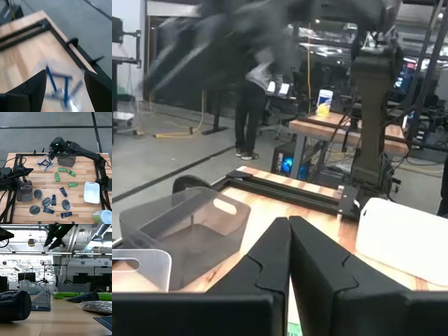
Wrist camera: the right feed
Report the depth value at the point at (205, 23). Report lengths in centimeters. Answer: roughly 29.0 centimeters
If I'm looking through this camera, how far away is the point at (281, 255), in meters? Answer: roughly 0.074 meters
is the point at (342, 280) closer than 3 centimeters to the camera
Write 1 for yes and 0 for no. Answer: 0
